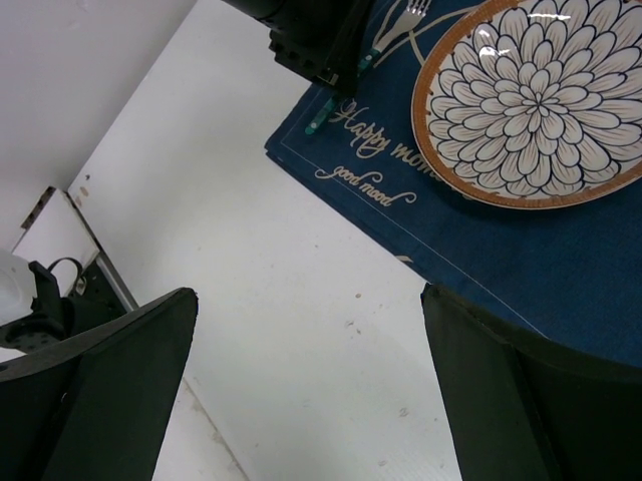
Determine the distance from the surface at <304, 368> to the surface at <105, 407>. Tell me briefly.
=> approx 31.0 centimetres
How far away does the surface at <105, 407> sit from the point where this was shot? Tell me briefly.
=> Maybe 8.8 centimetres.
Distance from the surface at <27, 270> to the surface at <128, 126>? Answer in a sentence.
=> I get 30.4 centimetres.
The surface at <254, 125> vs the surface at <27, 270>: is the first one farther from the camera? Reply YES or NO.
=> YES
